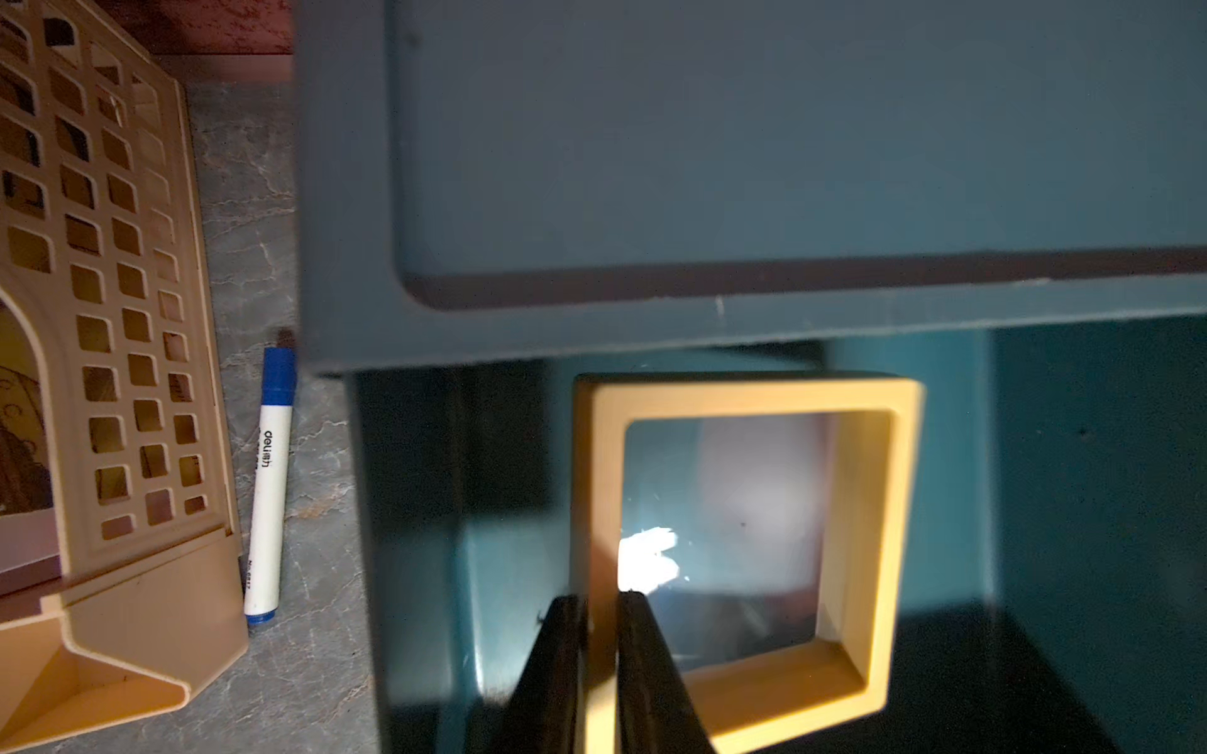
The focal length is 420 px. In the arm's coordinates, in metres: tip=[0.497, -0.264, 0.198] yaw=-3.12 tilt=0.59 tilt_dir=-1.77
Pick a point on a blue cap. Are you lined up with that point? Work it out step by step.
Blue cap: pixel (278, 377)
Spot straight below the gripper: (599, 613)
Error right in the image ≈ -0.161 m
Error up in the image ≈ 0.064 m
Image right, in the arm's axes = (cos(yaw), sin(yaw)) = (cos(-3.12), sin(-3.12)) = (-1.000, -0.022)
Image up, in the arm's axes = (-sin(yaw), cos(yaw)) = (0.022, -1.000)
Move = error right * image right + error up * image up = -0.161 * (-1.000, -0.022) + 0.064 * (0.022, -1.000) = (0.162, -0.060) m
Target = tip + move = (0.497, -0.264) + (0.162, -0.060) = (0.659, -0.324) m
Distance to move = sqrt(0.162^2 + (-0.060)^2) = 0.173 m
Lined up (within 0.02 m)? 0.173 >= 0.02, so no
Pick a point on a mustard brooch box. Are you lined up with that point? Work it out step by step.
Mustard brooch box: pixel (876, 523)
Spot straight below the gripper: (599, 613)
Error right in the image ≈ 0.077 m
Error up in the image ≈ 0.014 m
Image right, in the arm's axes = (cos(yaw), sin(yaw)) = (cos(-3.12), sin(-3.12)) = (-1.000, -0.022)
Image up, in the arm's axes = (-sin(yaw), cos(yaw)) = (0.022, -1.000)
Move = error right * image right + error up * image up = 0.077 * (-1.000, -0.022) + 0.014 * (0.022, -1.000) = (-0.077, -0.016) m
Target = tip + move = (0.497, -0.264) + (-0.077, -0.016) = (0.420, -0.280) m
Distance to move = sqrt((-0.077)^2 + (-0.016)^2) = 0.079 m
Lined up (within 0.02 m)? 0.079 >= 0.02, so no
